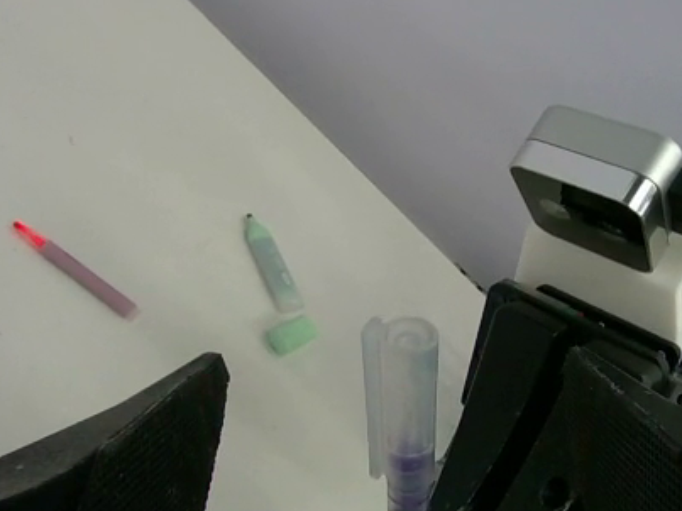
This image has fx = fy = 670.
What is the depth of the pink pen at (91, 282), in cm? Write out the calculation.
Real size ≈ 10.5 cm
Edges: (13, 223), (135, 315)
Size in the image = sqrt((135 - 13)^2 + (315 - 223)^2) = 153 px
Depth = focal length * real size / size in the image = 670 * 10.5 / 153 = 46.0 cm
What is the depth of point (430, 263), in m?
0.77
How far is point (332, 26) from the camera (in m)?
0.79
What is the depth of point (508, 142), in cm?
77.6
